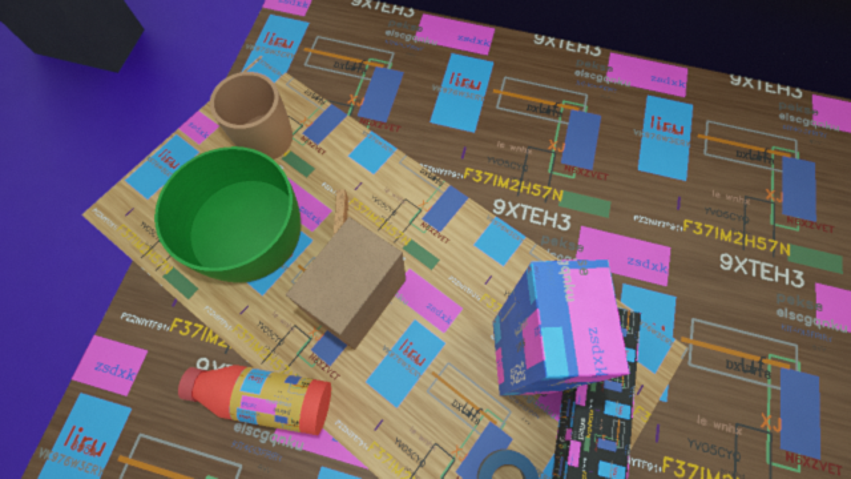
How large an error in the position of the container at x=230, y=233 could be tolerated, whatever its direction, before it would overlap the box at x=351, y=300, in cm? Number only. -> 5.2
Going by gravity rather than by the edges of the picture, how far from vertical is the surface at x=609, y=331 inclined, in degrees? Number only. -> 90
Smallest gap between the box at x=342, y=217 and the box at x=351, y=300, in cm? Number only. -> 1.9
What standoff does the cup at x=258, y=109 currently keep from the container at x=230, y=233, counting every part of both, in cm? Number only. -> 1.7
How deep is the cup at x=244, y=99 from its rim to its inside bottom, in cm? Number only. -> 6.9
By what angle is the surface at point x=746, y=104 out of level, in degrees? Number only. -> 0
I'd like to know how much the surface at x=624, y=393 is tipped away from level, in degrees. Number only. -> 0
